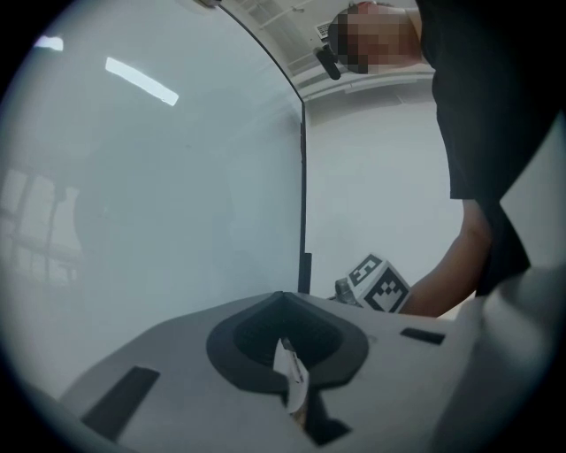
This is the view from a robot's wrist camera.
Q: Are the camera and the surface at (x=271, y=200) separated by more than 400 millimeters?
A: No.
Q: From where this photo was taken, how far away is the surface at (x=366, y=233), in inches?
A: 35.3
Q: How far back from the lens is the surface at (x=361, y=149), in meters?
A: 1.054
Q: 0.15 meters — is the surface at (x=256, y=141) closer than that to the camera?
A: No.
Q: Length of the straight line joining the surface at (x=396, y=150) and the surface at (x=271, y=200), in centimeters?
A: 134.6
